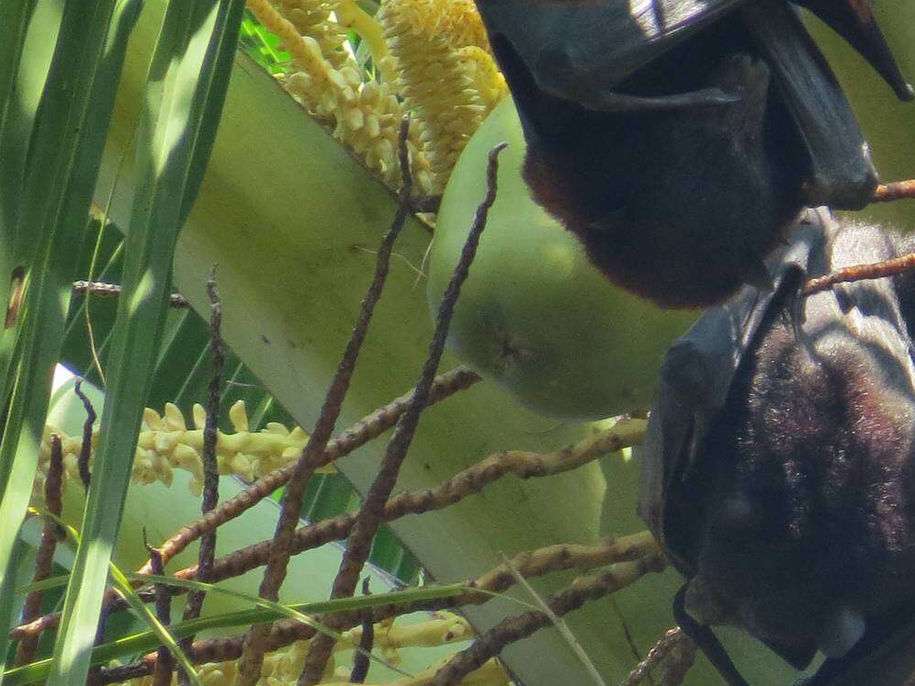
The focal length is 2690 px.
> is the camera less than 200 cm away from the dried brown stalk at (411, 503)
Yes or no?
yes
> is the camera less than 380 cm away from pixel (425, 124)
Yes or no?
yes
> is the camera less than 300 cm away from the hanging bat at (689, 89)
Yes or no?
yes
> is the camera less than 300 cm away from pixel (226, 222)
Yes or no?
yes
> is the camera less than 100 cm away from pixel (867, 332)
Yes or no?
no
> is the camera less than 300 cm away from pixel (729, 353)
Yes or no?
yes
